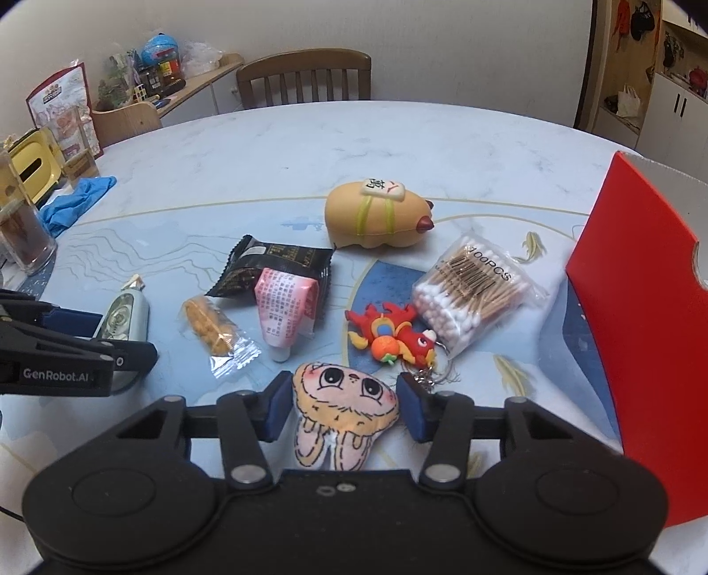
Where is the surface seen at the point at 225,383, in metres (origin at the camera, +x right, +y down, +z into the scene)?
(-0.072, 0.048, 0.183)

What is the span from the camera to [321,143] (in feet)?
1.23

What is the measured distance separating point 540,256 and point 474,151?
0.19 metres

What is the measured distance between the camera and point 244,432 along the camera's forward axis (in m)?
0.07

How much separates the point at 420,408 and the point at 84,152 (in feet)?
2.01

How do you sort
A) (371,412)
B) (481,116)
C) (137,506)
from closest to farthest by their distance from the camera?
1. (137,506)
2. (371,412)
3. (481,116)

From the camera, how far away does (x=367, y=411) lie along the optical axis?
126mm

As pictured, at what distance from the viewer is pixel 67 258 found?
0.28 metres

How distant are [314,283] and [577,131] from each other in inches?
22.74

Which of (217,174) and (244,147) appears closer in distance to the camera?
(217,174)

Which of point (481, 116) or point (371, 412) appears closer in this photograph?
point (371, 412)

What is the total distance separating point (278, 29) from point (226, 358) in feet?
3.80

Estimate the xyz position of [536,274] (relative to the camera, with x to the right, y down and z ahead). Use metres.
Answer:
(0.144, -0.021, 0.221)

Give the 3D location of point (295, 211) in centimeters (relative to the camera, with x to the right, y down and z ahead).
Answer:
(-4.6, -8.2, 28.5)

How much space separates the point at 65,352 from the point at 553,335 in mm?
274

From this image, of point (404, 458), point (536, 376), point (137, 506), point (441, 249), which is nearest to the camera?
point (137, 506)

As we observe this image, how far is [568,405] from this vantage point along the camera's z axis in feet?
0.51

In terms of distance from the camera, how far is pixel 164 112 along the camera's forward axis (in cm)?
55.0

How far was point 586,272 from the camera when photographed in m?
0.19

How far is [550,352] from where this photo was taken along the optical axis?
0.18 metres

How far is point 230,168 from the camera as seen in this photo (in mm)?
355

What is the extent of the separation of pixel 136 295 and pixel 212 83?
83.8 centimetres

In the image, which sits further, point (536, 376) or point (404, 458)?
point (536, 376)
